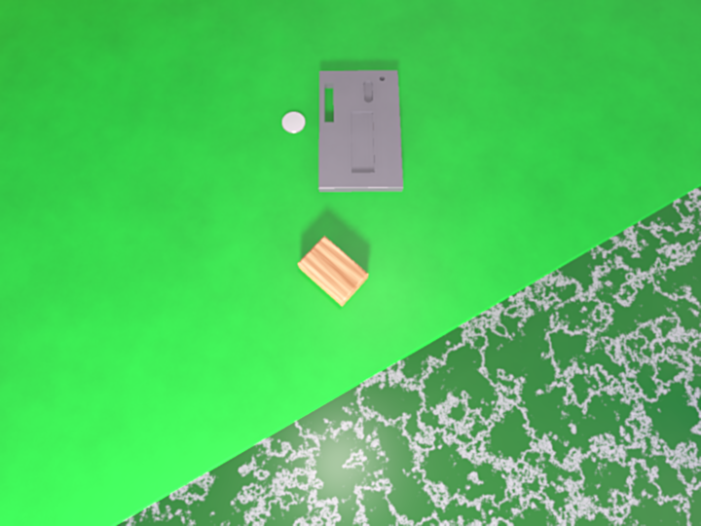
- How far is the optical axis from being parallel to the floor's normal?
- 14 deg
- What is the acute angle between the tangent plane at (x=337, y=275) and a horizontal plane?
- 0 deg
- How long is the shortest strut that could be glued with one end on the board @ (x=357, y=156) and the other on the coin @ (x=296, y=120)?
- 1.5 cm
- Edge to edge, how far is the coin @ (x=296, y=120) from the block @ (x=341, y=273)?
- 12.4 cm
